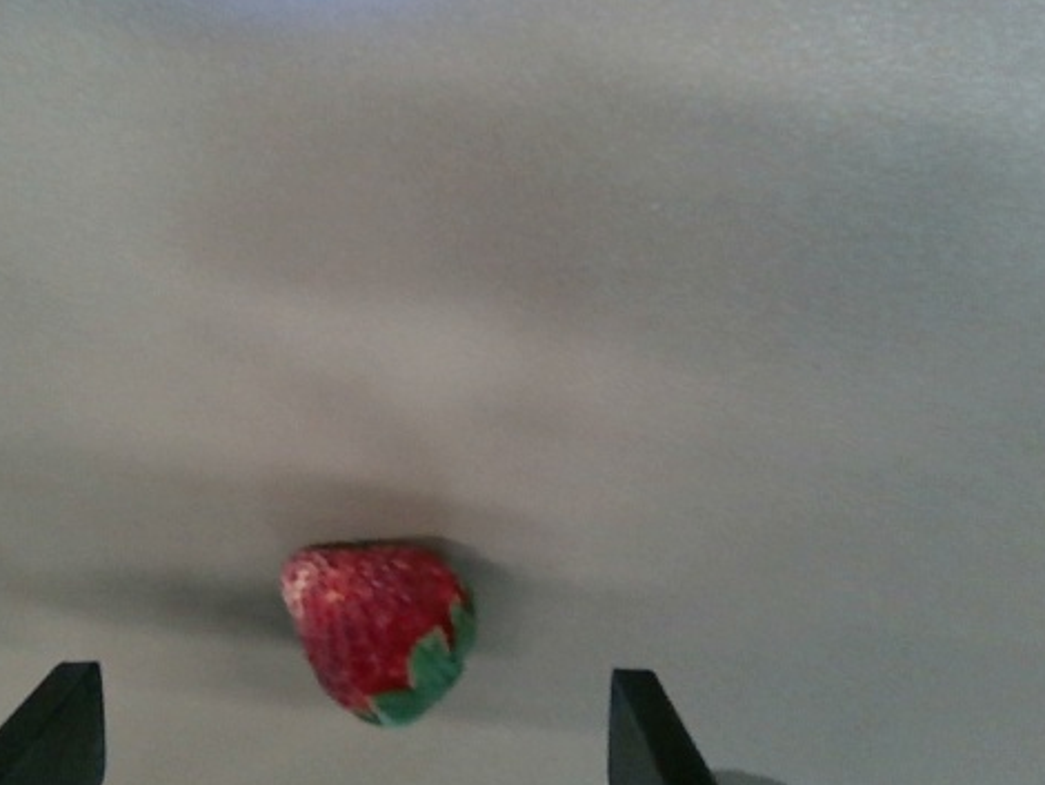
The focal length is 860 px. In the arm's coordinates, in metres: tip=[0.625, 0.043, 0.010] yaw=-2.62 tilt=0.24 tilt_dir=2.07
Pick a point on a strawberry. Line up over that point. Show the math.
Strawberry: pixel (383, 612)
Spot straight below the gripper: (364, 683)
Offset right in the picture ≈ 0.004 m
Offset up in the picture ≈ 0.022 m
Picture right, in the arm's axes = (cos(yaw), sin(yaw)) = (cos(-2.62), sin(-2.62)) = (-0.867, -0.498)
Picture up, in the arm's axes = (-sin(yaw), cos(yaw)) = (0.498, -0.867)
Move = offset right · picture right + offset up · picture up = 0.004 · (-0.867, -0.498) + 0.022 · (0.498, -0.867) = (0.007, -0.021) m
Goal = tip + move = (0.625, 0.043) + (0.007, -0.021) = (0.632, 0.022) m
Distance to move = √(0.007² + (-0.021)²) = 0.022 m
Lined up before moving (within 0.02 m)? 0.022 ≥ 0.02, so no
